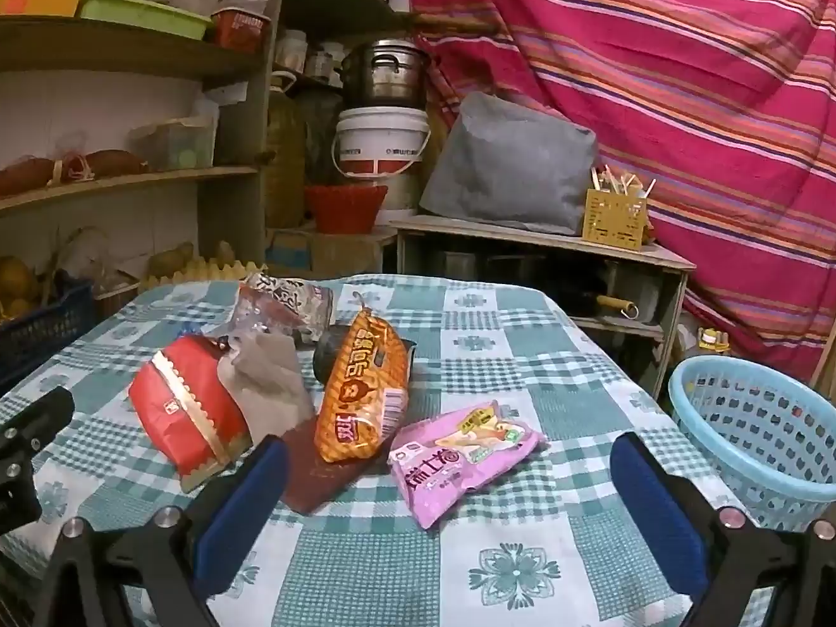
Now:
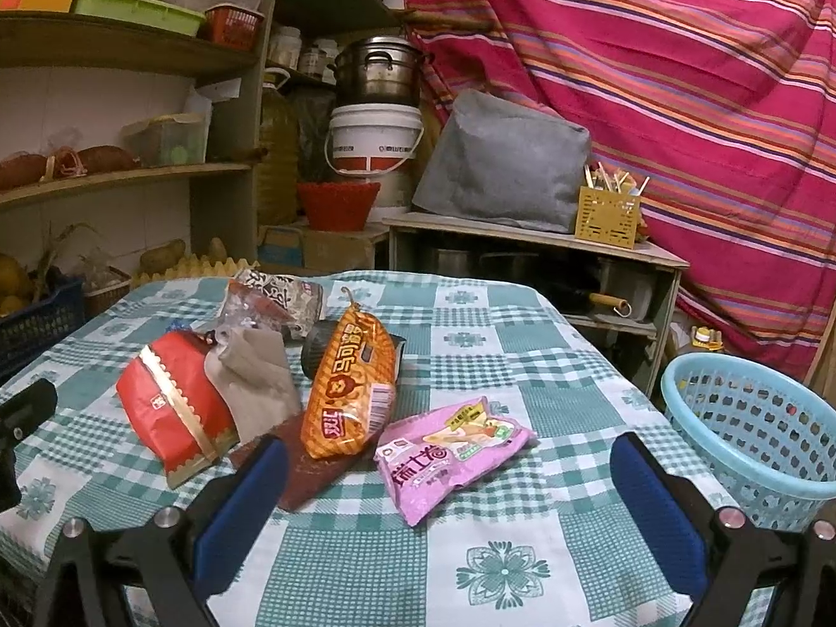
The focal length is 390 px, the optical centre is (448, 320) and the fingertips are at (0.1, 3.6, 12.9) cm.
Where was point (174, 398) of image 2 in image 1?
[187, 402]
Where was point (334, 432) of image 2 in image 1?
[347, 436]
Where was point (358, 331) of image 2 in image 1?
[370, 336]
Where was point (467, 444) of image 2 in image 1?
[478, 447]
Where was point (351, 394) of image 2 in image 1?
[364, 399]
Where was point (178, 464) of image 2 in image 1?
[191, 468]
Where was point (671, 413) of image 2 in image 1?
[678, 416]
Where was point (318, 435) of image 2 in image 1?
[331, 439]
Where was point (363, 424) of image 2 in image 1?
[377, 428]
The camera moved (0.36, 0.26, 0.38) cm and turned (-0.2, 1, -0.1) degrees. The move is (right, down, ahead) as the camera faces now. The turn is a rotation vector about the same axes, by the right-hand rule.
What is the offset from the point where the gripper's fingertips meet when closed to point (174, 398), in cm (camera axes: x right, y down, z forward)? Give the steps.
In image 1: (187, 402)
Lens distortion: too large to triangulate
Estimated depth ≈ 21.3 cm
Right of the camera ≈ -18.6 cm
Down from the camera ≈ 5.2 cm
From the fingertips = (right, down, depth) - fingertips = (-18.6, 5.2, 21.3) - (0.1, 3.6, 12.9) = (-18.7, 1.6, 8.4) cm
Between the fingers? no
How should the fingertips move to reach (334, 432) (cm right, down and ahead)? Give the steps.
In image 1: (347, 436)
Lens distortion: small
With the camera's turn undone = (347, 436) rotated by (0.2, -1, 0.1) degrees = (340, 435)
Parallax in x = 340 - 334 = 6 px, too small to triangulate
Estimated depth ≈ 23.2 cm
Right of the camera ≈ -7.2 cm
Down from the camera ≈ 7.0 cm
From the fingertips = (right, down, depth) - fingertips = (-7.2, 7.0, 23.2) - (0.1, 3.6, 12.9) = (-7.3, 3.4, 10.3) cm
Between the fingers? no
